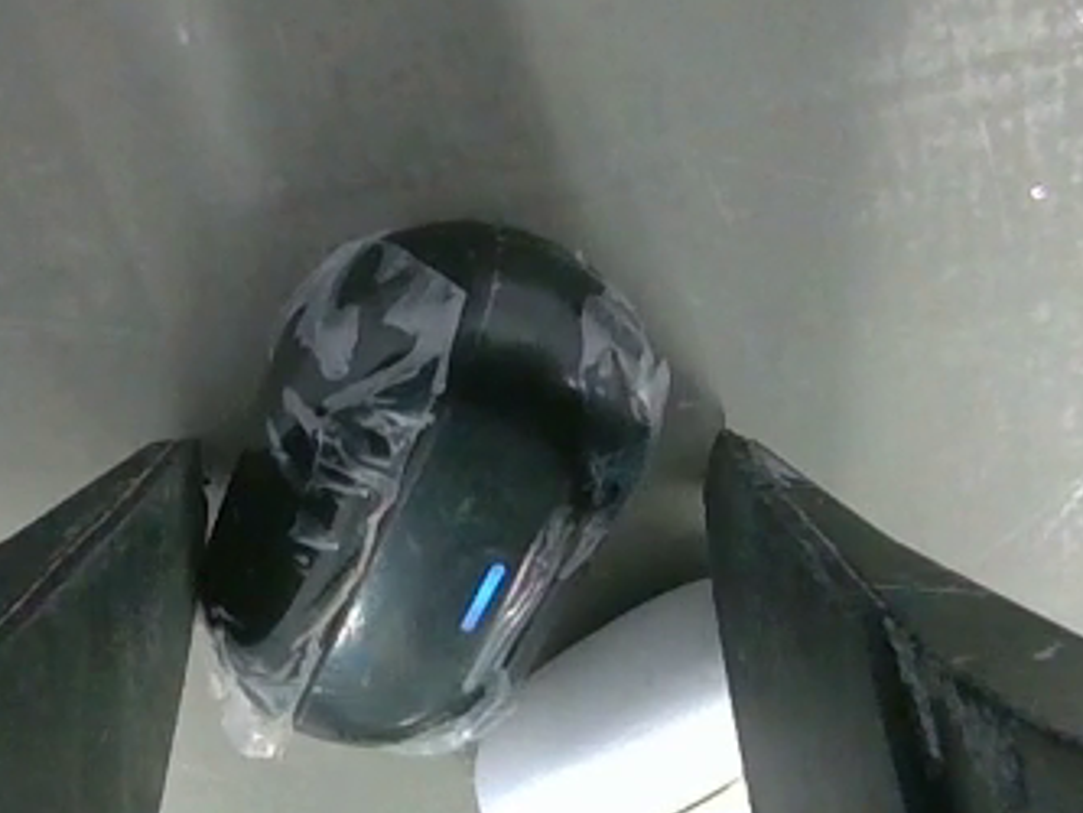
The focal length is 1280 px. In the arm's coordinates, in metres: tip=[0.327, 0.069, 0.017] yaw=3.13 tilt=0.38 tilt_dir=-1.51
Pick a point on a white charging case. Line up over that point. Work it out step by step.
White charging case: pixel (609, 778)
Spot straight below the gripper: (450, 474)
Offset right in the picture ≈ 0.019 m
Offset up in the picture ≈ -0.031 m
Picture right, in the arm's axes = (cos(yaw), sin(yaw)) = (cos(3.13), sin(3.13)) = (-1.000, 0.012)
Picture up, in the arm's axes = (-sin(yaw), cos(yaw)) = (-0.012, -1.000)
Move = offset right × picture right + offset up × picture up = 0.019 × (-1.000, 0.012) + (-0.031) × (-0.012, -1.000) = (-0.019, 0.031) m
New position = tip + move = (0.327, 0.069) + (-0.019, 0.031) = (0.308, 0.100) m
Length of the move = √((-0.019)² + 0.031²) = 0.036 m
Lined up before moving (within 0.02 m)? 0.036 ≥ 0.02, so no
